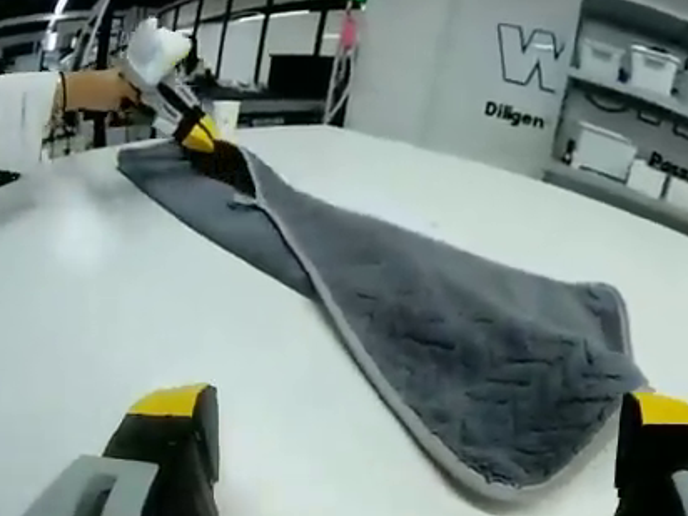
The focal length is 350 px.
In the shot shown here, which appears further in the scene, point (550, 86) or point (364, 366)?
point (550, 86)

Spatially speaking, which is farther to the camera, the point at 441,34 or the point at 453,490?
the point at 441,34

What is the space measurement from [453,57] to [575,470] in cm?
278.1

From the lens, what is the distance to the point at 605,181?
1560 mm

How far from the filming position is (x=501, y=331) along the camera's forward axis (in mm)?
206

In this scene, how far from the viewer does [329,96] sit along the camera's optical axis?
269.9 centimetres

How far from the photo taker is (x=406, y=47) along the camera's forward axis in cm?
234.9

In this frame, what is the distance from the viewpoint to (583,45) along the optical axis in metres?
1.410

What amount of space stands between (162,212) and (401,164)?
530mm

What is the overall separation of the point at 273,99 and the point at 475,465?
2.716 meters

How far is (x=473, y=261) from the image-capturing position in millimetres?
337

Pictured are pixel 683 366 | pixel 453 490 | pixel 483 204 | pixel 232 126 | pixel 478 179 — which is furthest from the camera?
pixel 232 126

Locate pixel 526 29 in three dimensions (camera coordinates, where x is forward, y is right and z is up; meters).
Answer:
(1.905, 1.256, 1.667)

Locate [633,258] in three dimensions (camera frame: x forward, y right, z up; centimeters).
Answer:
(41.1, 44.2, -0.8)

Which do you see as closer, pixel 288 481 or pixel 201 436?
pixel 201 436

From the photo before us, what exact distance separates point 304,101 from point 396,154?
2084mm

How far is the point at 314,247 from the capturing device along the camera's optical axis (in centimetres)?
32.3

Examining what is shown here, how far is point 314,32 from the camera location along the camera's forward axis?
344.1cm

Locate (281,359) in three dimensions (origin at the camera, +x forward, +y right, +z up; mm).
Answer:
(204, -39, -61)

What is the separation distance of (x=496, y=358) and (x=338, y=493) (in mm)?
122

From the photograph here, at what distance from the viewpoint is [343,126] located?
286.0cm

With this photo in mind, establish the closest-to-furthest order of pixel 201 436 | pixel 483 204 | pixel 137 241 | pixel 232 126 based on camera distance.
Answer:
pixel 201 436 < pixel 137 241 < pixel 483 204 < pixel 232 126

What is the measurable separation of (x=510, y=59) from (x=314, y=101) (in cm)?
157.9
